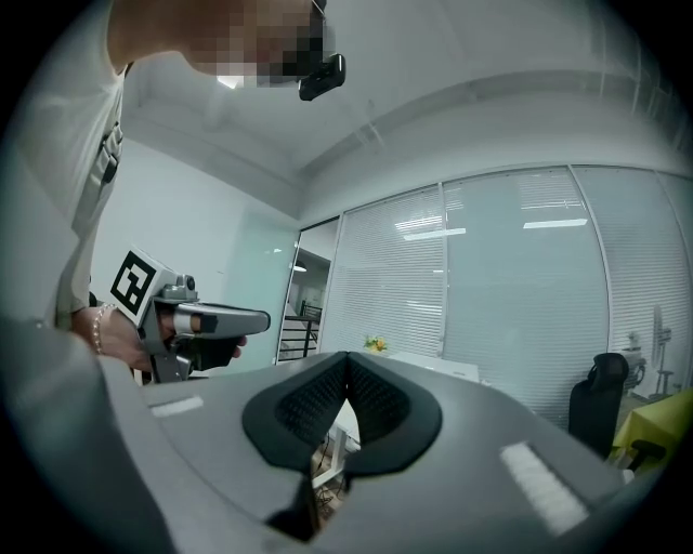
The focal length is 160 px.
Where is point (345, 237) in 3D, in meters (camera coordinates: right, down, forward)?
(-0.021, -0.380, 1.753)

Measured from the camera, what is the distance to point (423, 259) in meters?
1.144

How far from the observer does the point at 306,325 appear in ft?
8.946

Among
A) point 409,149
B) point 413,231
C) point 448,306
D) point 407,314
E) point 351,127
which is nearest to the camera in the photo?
point 448,306

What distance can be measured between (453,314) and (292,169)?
10.002 ft

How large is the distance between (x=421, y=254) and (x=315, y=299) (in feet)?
6.724

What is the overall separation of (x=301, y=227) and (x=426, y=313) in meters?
2.116

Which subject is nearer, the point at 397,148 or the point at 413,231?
the point at 413,231

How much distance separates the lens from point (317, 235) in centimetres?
241.4

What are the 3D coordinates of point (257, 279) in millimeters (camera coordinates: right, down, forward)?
(-1199, 98, 2000)

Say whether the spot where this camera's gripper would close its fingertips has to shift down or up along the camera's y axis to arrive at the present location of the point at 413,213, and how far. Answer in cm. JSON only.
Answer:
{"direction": "up", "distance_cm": 55.8}

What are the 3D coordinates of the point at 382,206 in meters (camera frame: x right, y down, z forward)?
(0.350, -0.665, 1.554)

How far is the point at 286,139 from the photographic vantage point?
2009 millimetres

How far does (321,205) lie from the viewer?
2253 mm

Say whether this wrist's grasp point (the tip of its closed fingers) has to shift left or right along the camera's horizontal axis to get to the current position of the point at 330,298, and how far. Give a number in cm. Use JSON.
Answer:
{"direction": "left", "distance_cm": 16.6}

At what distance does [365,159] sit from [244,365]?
3126 millimetres

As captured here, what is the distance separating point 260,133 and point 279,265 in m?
2.117

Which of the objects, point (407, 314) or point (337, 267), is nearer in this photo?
point (407, 314)

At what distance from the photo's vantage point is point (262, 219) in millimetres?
2103

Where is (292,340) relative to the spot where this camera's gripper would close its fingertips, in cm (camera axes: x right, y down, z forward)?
(-89.8, 106.9, 239.9)

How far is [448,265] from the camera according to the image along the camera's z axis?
1.001 metres

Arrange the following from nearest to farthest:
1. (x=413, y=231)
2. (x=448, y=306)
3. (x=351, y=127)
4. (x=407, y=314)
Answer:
(x=448, y=306) < (x=407, y=314) < (x=413, y=231) < (x=351, y=127)

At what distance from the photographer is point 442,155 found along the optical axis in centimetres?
122.0

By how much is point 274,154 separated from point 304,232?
1461mm

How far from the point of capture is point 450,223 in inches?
41.55

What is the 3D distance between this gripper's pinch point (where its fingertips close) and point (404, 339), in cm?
112.8
